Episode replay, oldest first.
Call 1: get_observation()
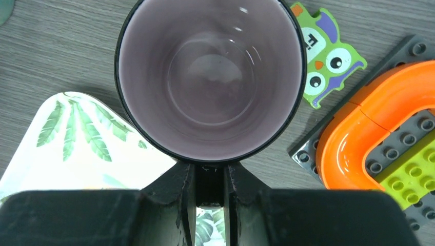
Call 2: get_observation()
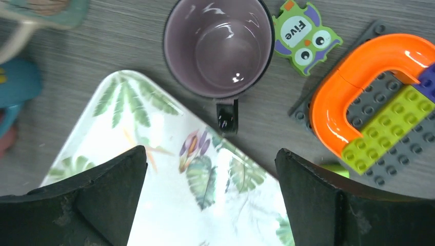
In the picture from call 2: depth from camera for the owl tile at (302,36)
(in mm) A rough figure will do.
222 mm.

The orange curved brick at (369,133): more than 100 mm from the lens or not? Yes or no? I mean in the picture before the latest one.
Yes.

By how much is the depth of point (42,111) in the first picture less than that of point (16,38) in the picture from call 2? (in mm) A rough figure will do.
31 mm.

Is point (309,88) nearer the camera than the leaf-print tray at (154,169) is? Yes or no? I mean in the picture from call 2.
Yes.

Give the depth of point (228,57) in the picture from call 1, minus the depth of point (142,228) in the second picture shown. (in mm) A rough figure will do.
-155 mm.

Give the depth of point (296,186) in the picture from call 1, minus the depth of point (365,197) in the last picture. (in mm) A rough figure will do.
140 mm.

